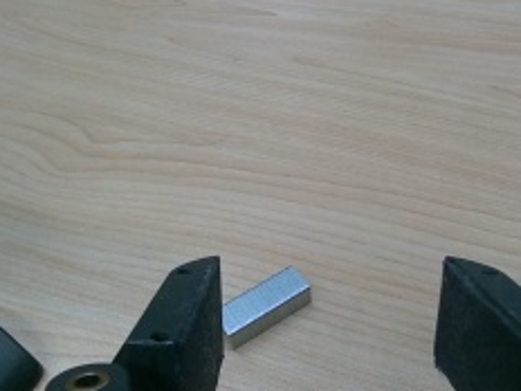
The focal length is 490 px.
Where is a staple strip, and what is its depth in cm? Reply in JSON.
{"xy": [263, 304], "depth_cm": 17.4}
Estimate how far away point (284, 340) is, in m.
0.175
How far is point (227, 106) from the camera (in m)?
0.270
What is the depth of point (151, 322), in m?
0.077
